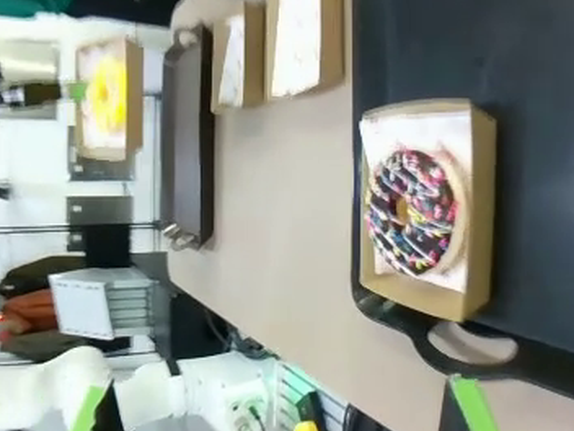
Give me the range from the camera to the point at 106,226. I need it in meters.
approx. 2.786 m

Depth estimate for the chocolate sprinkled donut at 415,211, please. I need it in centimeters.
approx. 41.7 cm

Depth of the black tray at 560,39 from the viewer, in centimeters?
approx. 33.3 cm

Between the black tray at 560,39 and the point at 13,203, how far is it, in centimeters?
approx. 440.6 cm

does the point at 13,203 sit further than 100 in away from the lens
yes

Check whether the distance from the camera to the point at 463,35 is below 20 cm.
no

